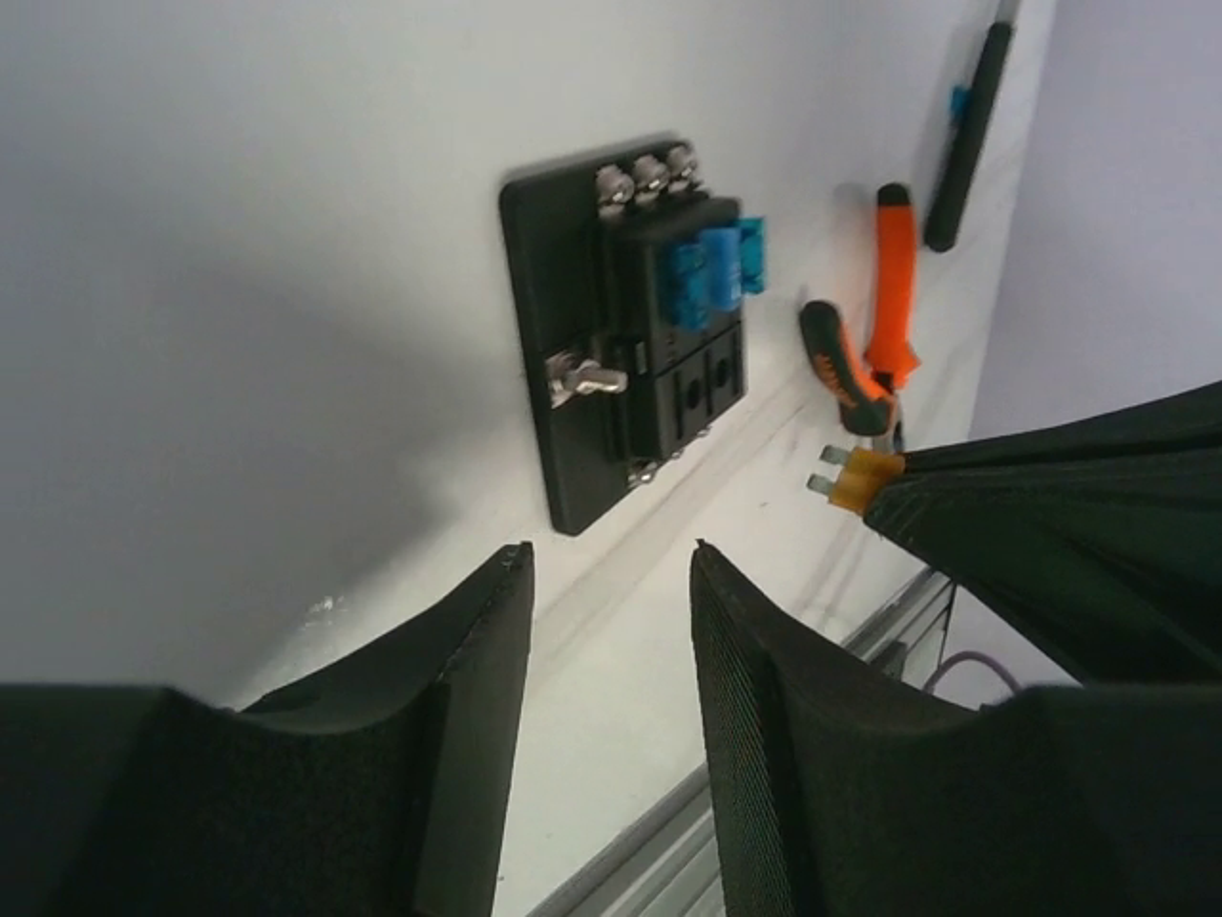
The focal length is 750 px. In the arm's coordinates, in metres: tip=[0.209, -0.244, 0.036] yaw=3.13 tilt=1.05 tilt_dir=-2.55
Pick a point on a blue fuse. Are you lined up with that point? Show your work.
Blue fuse: pixel (718, 243)
Where the gripper would land, going straight down: (473, 515)
Error right in the picture ~ 0.058 m
Error up in the picture ~ 0.055 m
Picture right, in the arm's axes = (cos(yaw), sin(yaw)) = (cos(3.13), sin(3.13)) = (-1.000, 0.012)
Picture up, in the arm's axes = (-sin(yaw), cos(yaw)) = (-0.012, -1.000)
Move = error right * picture right + error up * picture up = 0.058 * (-1.000, 0.012) + 0.055 * (-0.012, -1.000) = (-0.059, -0.054) m
Goal = tip + move = (0.209, -0.244) + (-0.059, -0.054) = (0.150, -0.298) m
Distance to move = sqrt((-0.059)**2 + (-0.054)**2) = 0.080 m
Lined up (within 0.02 m)? 0.080 >= 0.02, so no
